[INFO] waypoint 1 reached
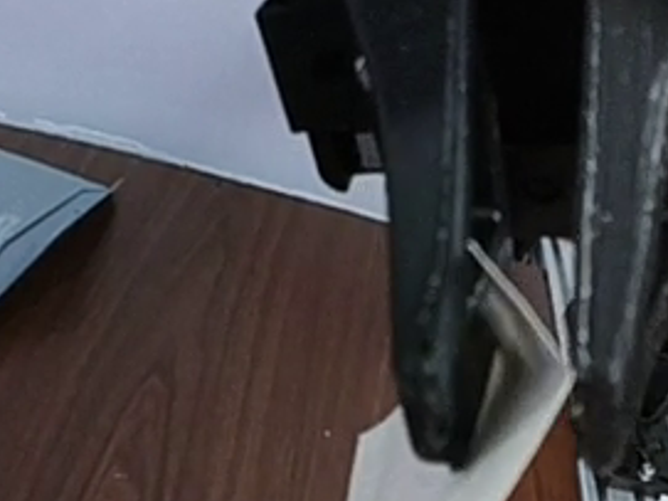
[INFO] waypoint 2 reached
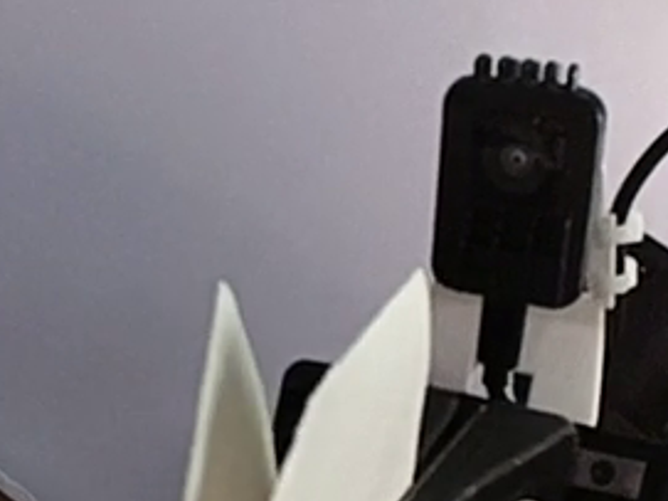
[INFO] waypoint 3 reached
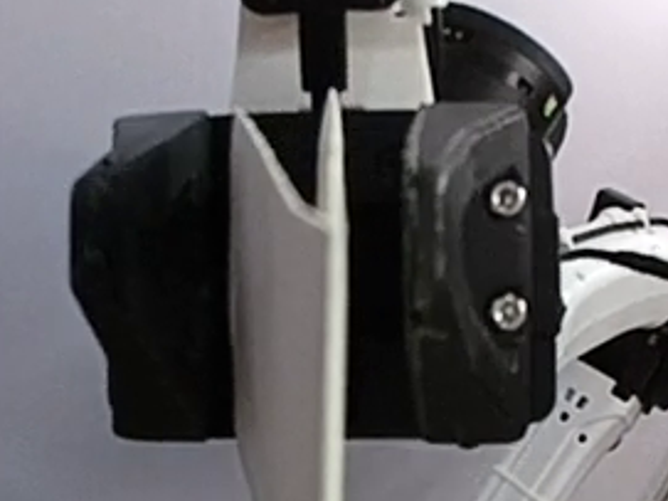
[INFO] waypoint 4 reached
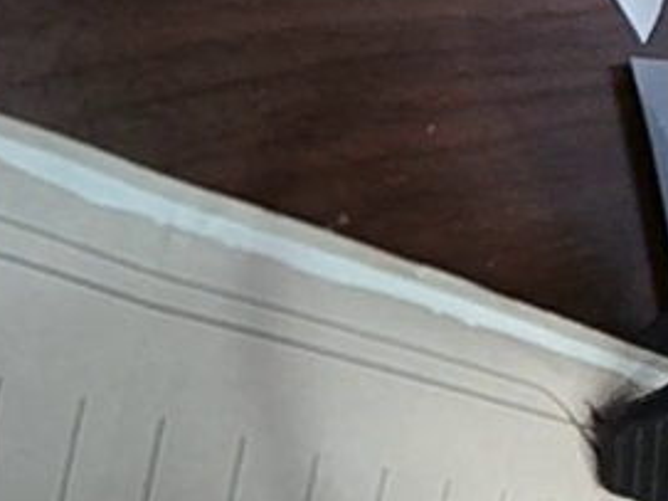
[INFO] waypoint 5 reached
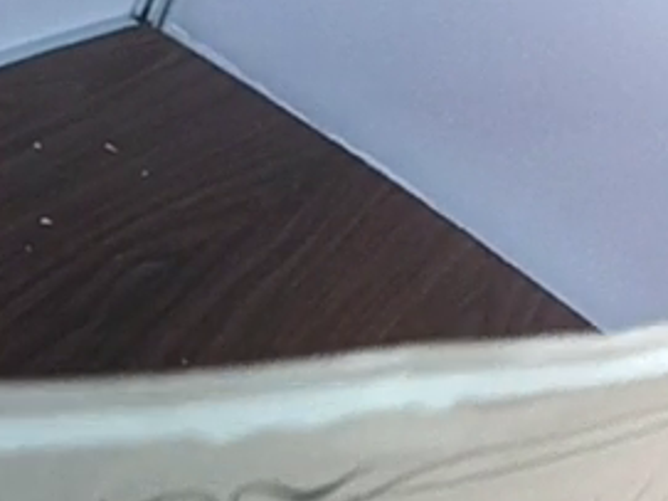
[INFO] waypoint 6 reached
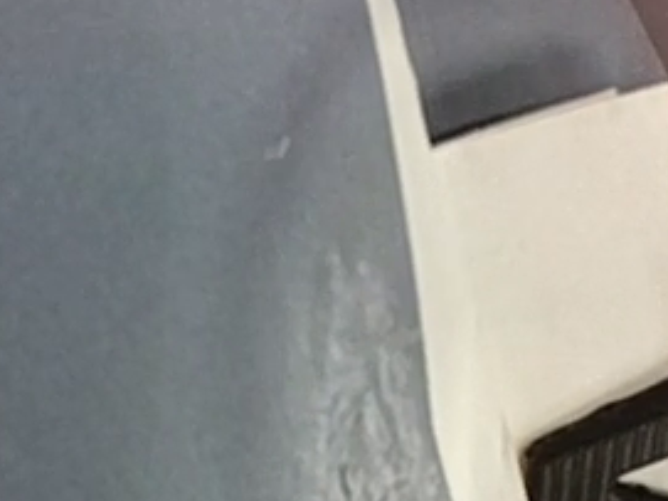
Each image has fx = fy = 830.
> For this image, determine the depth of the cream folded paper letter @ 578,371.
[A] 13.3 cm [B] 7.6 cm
[A]
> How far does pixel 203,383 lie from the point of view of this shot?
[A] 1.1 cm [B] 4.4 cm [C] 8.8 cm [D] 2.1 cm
[C]
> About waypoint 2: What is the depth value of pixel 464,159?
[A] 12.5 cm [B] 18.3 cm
[B]
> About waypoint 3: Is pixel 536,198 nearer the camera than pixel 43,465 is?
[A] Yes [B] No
[A]
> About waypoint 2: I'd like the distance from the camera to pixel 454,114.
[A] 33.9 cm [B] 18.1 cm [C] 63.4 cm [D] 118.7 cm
[B]
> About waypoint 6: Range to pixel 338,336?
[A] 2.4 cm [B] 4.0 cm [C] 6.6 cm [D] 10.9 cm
[D]
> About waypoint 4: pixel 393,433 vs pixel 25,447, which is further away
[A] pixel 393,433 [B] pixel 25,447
[A]
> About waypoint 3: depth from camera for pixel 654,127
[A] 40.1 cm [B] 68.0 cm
[B]
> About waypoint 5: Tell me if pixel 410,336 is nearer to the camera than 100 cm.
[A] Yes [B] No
[A]
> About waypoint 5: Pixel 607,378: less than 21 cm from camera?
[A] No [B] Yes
[B]
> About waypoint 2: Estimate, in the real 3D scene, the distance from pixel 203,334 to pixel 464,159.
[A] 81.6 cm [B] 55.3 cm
[B]
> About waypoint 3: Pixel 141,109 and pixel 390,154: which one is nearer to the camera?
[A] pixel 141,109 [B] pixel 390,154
[B]
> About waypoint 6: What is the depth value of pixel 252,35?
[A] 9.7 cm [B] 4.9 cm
[A]
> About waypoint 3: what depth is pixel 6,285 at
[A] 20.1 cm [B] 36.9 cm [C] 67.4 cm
[C]
